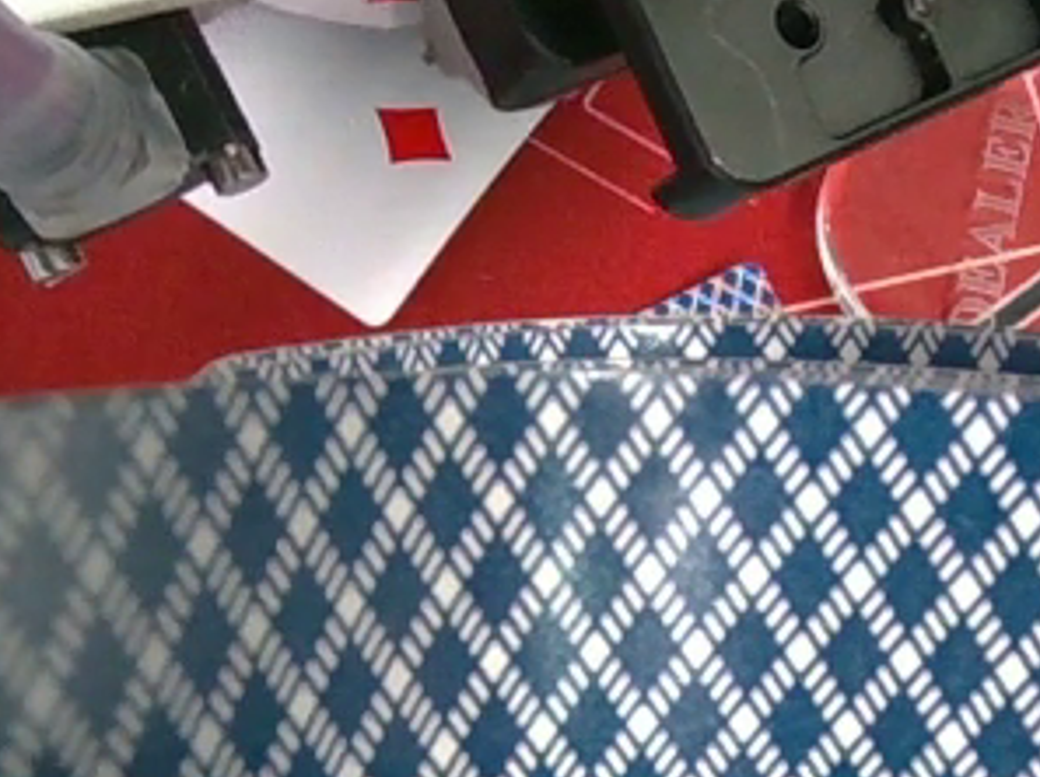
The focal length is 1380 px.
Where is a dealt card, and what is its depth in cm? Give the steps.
Position in the image: (383, 148)
Edges: (256, 250), (403, 29)
Size in pixels = √((403 − 256)² + (250 − 29)²) = 265 px
True size ≈ 4.6 cm
Depth = focal length × true size / size in pixels = 1380 × 4.6 / 265 = 24.0 cm
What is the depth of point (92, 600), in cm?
4.7
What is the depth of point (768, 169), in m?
0.133
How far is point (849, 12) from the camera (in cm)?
13.9
